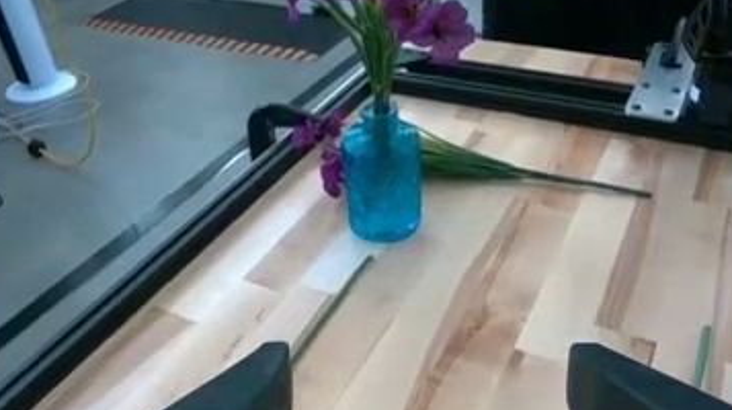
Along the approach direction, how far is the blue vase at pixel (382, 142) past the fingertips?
about 419 millimetres
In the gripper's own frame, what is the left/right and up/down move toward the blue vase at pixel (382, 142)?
4 millimetres left, 39 millimetres down
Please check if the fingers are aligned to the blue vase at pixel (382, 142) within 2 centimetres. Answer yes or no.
no
